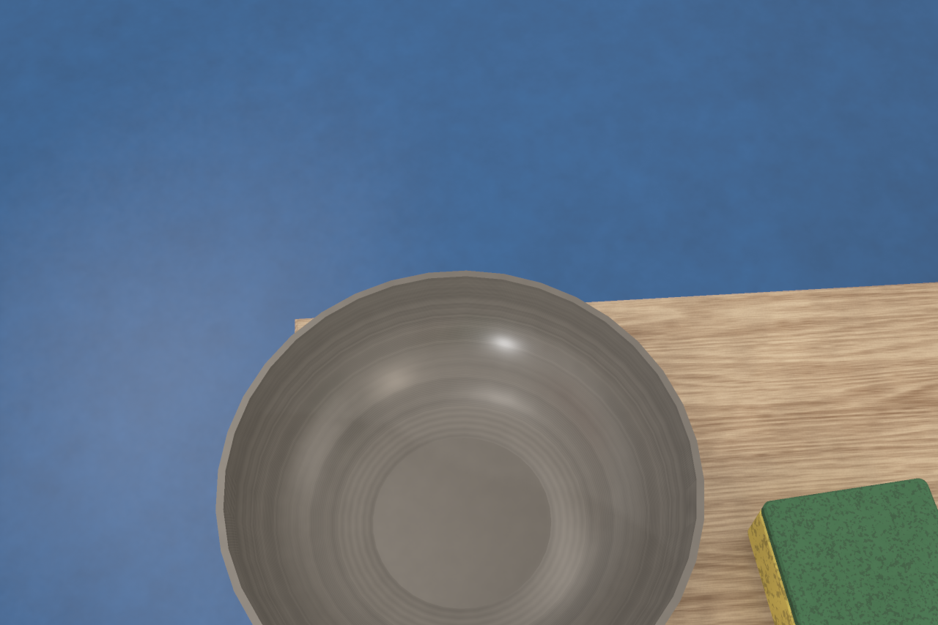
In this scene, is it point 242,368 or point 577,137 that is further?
point 577,137

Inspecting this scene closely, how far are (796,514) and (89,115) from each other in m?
1.357

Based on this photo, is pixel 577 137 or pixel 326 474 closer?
pixel 326 474

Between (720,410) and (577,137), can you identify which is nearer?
(720,410)

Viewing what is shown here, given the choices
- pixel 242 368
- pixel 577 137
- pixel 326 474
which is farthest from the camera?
pixel 577 137

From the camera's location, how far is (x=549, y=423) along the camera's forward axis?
1.625ft

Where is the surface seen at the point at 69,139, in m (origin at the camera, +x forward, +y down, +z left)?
(1.539, -0.246, 0.568)

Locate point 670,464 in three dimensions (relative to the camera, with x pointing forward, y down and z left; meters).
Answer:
(0.453, 0.064, -0.084)

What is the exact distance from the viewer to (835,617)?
425mm

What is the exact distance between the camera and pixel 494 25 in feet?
5.391

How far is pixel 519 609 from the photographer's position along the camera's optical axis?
1.496 ft

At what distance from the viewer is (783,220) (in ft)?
4.772

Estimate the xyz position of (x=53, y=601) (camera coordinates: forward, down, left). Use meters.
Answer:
(1.204, 0.321, 0.462)

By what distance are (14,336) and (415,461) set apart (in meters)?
1.045

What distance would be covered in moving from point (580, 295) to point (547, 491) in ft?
3.042

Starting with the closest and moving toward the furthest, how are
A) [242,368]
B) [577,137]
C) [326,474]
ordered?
[326,474], [242,368], [577,137]

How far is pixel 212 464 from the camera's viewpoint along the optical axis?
128.5 centimetres

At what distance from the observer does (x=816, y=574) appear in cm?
43.3

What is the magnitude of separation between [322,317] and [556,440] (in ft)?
0.394

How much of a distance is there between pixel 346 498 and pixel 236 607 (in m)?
0.784

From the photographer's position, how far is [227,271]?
142.3 cm

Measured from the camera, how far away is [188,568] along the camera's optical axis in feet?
4.008

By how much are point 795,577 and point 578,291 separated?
978 millimetres
